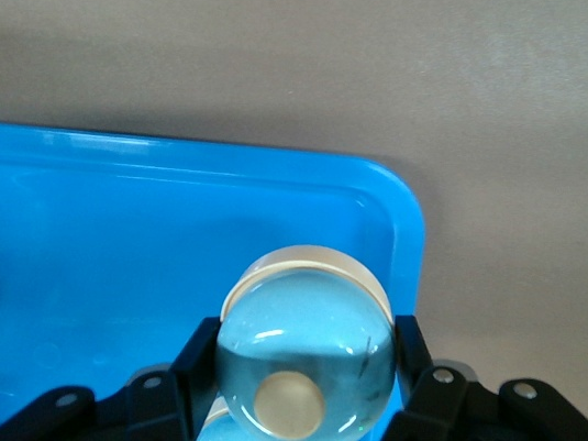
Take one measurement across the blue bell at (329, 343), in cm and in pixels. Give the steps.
True size ≈ 5.4 cm
Edges: (217, 343), (395, 343)
Size in pixels = 395 - 217 = 178 px
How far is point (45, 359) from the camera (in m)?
0.237
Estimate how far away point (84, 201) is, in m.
0.219
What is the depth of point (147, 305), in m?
0.230
